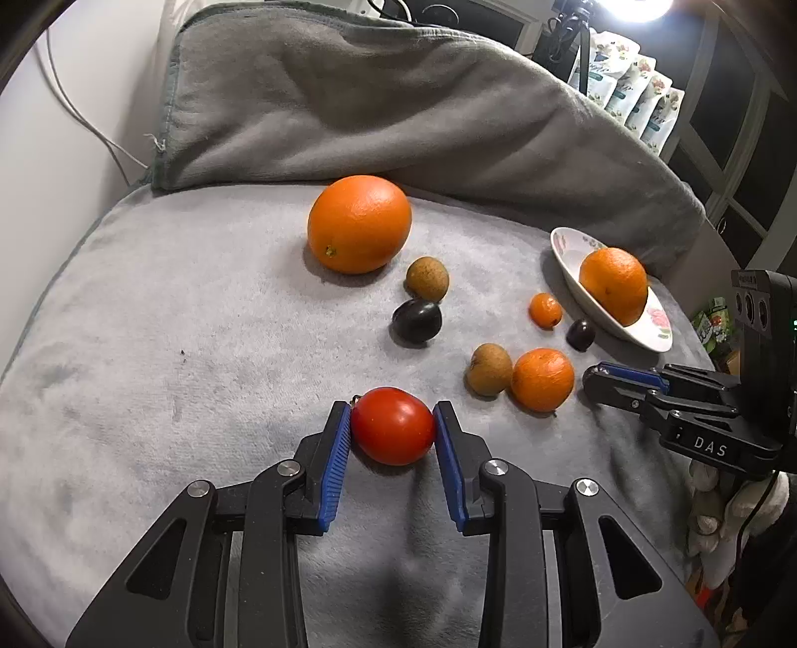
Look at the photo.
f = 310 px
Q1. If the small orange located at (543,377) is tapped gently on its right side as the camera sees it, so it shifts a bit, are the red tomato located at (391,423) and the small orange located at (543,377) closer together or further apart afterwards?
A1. closer together

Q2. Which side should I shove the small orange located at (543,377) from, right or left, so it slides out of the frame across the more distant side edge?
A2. right

